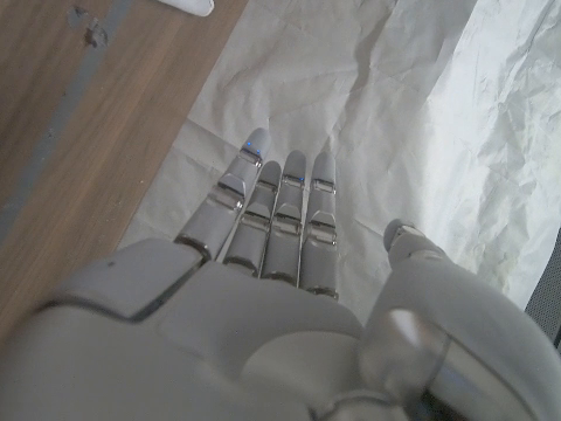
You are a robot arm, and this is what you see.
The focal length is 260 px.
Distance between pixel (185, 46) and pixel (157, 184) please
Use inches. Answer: About 8.8 inches
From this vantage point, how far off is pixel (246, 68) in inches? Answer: About 19.6 inches
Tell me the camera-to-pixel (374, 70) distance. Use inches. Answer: About 18.7 inches
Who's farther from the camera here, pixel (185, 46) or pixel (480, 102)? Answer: Pixel (480, 102)
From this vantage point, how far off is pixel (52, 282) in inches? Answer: About 13.2 inches
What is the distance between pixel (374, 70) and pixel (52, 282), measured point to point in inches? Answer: About 22.4 inches
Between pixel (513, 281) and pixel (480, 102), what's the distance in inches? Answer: About 14.5 inches
